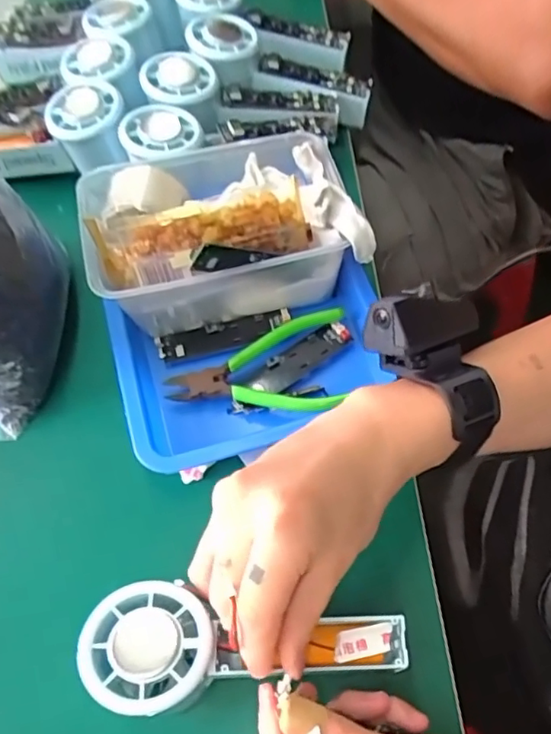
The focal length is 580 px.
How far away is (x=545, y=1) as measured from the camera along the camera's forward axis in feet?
1.464

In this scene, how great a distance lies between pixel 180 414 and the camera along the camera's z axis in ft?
1.292

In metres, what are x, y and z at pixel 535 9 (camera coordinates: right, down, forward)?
(0.194, -0.253, 0.450)

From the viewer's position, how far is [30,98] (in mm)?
527

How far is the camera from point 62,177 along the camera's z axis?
0.519 meters

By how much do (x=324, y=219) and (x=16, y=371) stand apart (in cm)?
20.9

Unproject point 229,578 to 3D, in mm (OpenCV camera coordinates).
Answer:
(-19, 92, 236)

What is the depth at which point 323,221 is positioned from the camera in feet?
1.244

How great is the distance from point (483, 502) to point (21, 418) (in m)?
0.316

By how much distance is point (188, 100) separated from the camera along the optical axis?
0.477 meters

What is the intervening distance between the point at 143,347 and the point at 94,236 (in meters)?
0.075

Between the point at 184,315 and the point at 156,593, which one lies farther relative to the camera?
the point at 184,315

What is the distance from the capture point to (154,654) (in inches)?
9.72

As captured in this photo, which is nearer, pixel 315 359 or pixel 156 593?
pixel 156 593

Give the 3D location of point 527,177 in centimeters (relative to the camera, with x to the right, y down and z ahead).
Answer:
(30.4, -21.5, 69.9)

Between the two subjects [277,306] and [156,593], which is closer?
[156,593]

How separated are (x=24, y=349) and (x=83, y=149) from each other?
0.583 feet

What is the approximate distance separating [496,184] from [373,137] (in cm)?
15.1

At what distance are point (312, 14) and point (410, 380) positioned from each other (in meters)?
0.675

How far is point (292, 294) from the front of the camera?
0.404 metres

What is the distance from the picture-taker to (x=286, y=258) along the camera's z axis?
0.366 m
